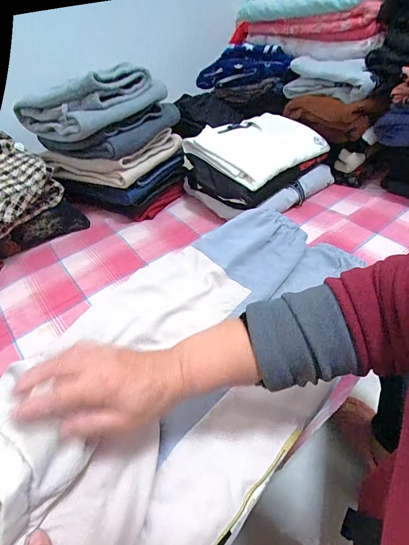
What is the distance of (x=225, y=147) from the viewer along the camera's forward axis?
925 mm

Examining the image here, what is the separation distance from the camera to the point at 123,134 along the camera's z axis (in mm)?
721

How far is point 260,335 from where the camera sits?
306mm

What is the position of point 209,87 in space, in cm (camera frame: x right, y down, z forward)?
(1.9, -63.5, 114.1)

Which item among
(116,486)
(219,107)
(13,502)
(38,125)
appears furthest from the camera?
(219,107)

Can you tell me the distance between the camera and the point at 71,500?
12.31 inches

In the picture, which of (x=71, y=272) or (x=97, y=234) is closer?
(x=71, y=272)

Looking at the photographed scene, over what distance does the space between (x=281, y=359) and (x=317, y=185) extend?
66.8 centimetres

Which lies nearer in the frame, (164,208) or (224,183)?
(224,183)

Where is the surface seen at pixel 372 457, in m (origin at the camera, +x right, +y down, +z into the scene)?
(0.404, 0.446, 0.801)

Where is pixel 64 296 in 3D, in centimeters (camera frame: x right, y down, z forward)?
(-27.8, 4.7, 66.2)

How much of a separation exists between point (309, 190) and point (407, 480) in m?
0.702

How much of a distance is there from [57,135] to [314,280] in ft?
2.123

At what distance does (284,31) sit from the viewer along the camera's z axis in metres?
0.975

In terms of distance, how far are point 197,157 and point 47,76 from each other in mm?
1244

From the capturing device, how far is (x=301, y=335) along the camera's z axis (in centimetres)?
29.8

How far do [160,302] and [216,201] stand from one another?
0.356m

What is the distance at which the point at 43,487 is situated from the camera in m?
0.281

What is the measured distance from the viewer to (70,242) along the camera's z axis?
30.94 inches

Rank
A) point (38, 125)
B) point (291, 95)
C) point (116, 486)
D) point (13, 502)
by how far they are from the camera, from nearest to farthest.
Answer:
point (13, 502)
point (116, 486)
point (38, 125)
point (291, 95)

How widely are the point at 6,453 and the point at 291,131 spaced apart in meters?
0.874

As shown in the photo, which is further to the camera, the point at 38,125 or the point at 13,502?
the point at 38,125

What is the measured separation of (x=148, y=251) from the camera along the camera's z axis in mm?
750
